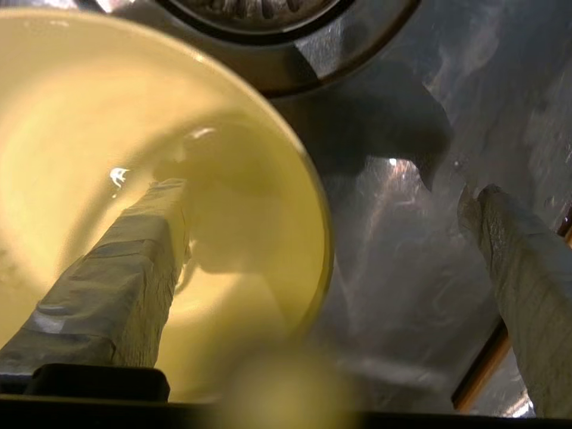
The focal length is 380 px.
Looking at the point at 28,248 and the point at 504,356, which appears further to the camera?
the point at 504,356

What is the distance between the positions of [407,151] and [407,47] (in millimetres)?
37

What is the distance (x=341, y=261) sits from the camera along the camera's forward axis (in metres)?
0.168

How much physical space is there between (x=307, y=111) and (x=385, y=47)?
1.36 inches

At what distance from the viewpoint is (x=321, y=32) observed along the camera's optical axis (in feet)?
0.424

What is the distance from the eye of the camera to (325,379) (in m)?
0.198

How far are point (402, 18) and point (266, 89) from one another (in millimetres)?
52

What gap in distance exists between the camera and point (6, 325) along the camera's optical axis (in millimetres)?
128

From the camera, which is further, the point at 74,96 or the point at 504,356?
the point at 504,356

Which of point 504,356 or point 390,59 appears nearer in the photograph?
point 390,59

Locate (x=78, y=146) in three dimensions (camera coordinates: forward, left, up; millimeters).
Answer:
(130, 69, 22)

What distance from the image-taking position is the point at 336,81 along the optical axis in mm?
137

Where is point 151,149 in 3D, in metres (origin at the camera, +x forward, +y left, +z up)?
(0.135, 0.046, 0.022)

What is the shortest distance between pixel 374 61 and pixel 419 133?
0.103 ft

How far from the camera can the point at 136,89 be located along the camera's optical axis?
0.121m

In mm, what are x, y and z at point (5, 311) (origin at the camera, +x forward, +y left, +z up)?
(128, 91, -32)

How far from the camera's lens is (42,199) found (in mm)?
134

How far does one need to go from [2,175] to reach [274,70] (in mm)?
94

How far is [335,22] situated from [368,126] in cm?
3.8

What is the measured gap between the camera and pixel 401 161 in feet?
0.489

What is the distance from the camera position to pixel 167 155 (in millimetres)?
136
